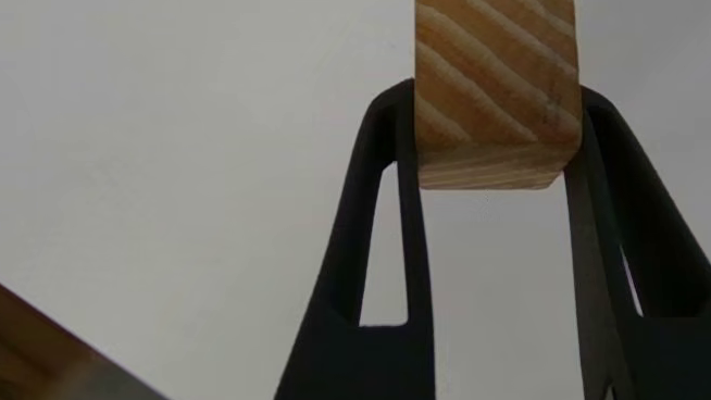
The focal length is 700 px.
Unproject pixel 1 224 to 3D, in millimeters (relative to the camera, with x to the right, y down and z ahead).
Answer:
(-228, 14, 491)

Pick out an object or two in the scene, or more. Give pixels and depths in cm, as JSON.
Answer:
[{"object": "plain light-wood block", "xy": [496, 49], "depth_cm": 10.7}]

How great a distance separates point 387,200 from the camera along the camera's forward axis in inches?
14.25

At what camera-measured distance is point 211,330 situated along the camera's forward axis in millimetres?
475

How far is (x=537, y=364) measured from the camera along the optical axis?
0.39 m

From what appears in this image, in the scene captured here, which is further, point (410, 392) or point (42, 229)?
point (42, 229)

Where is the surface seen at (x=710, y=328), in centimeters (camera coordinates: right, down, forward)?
(3.9, 1.4, 7.5)

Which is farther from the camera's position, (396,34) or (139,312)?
(139,312)

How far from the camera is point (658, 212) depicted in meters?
0.09

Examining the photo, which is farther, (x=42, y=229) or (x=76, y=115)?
(x=42, y=229)

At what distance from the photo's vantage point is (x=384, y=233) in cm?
37.5

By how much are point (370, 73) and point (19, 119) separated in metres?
0.23

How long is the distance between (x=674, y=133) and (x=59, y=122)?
13.03 inches

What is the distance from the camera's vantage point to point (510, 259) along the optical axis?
35.4 cm

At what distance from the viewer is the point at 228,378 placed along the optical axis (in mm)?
497

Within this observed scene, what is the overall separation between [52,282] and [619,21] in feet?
1.34

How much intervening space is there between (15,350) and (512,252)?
0.97 metres

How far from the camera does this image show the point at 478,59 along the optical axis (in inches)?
4.23
